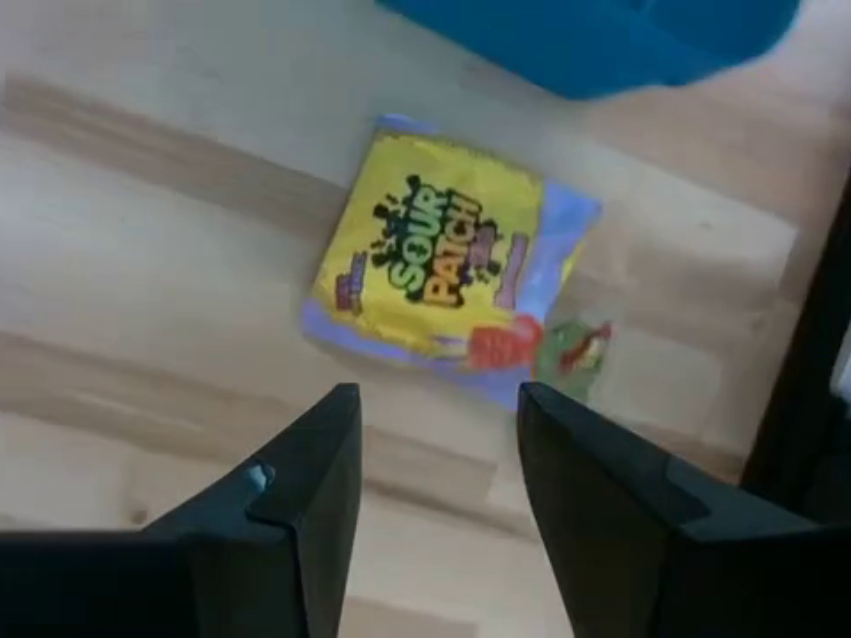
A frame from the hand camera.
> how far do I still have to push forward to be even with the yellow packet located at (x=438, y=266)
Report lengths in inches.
3.1
